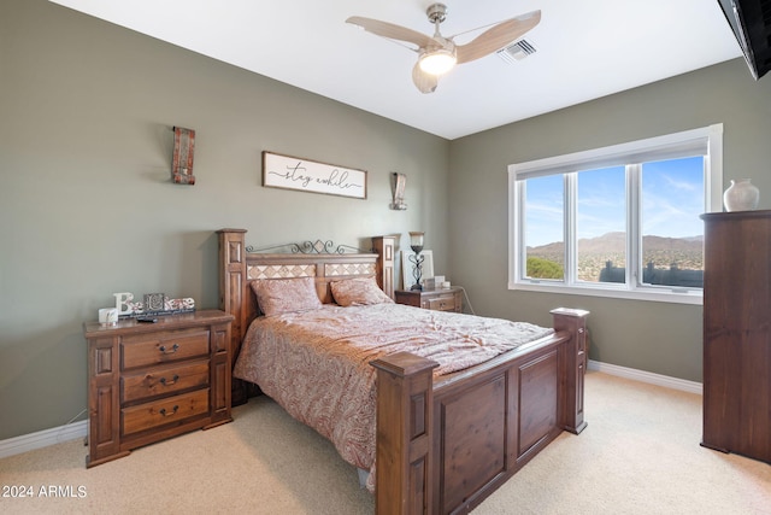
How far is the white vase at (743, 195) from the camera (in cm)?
229.9
